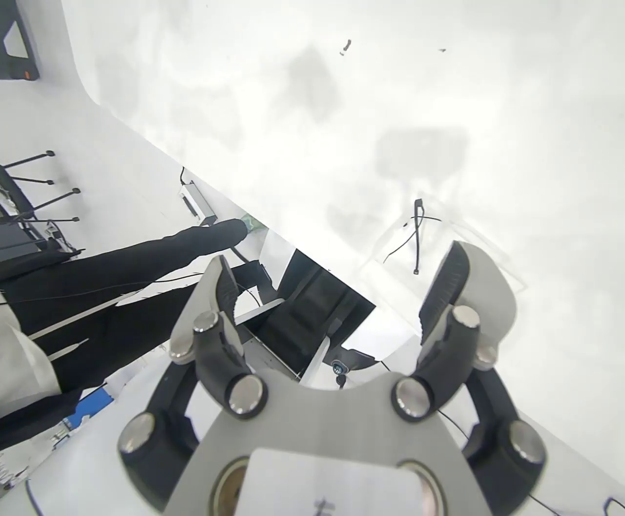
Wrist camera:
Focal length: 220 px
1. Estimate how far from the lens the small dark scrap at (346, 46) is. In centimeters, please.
around 18.3 cm
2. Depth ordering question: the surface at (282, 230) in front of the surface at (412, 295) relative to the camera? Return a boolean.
false
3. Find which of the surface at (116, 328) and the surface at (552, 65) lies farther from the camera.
the surface at (116, 328)
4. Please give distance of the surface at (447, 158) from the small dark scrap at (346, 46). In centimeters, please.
around 12.6 cm
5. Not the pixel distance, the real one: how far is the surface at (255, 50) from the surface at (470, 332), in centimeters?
around 29.5 cm
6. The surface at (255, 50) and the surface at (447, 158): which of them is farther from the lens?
the surface at (255, 50)
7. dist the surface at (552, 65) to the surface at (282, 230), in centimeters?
around 26.9 cm
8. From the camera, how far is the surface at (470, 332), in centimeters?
around 7.1 cm
